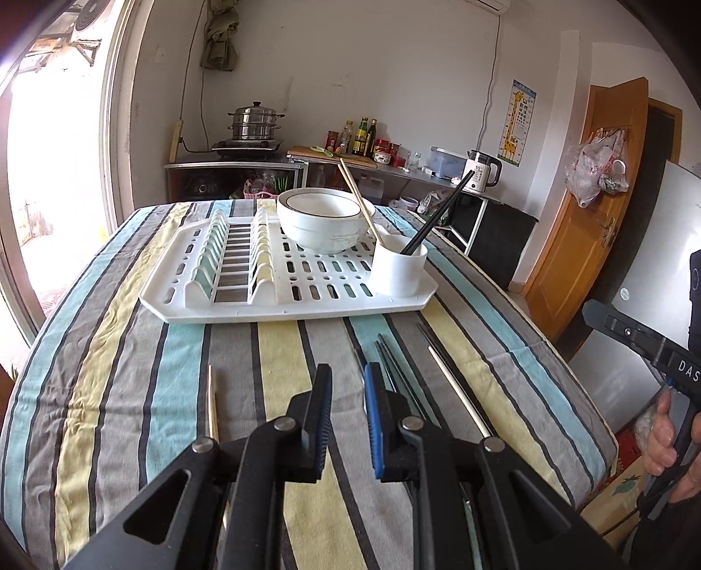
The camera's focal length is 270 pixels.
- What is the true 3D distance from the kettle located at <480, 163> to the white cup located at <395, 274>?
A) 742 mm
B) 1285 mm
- B) 1285 mm
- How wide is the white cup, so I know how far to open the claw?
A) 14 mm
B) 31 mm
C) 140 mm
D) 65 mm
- D) 65 mm
